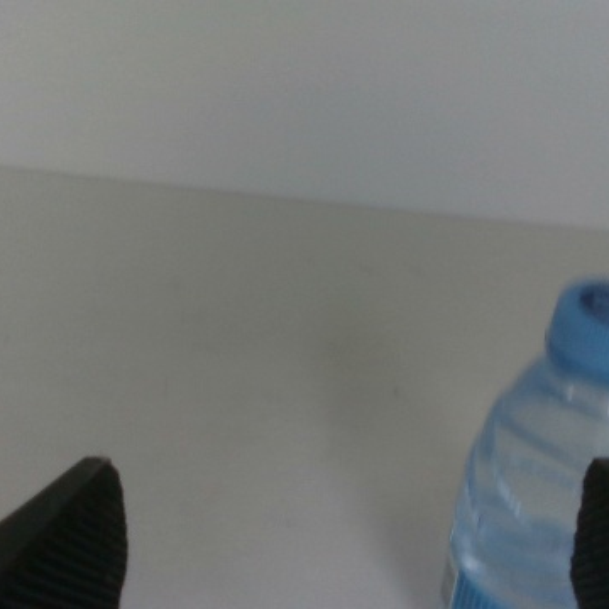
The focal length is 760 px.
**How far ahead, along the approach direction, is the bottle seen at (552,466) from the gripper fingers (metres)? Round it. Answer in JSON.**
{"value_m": 0.08}

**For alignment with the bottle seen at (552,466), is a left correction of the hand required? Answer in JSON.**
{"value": false}

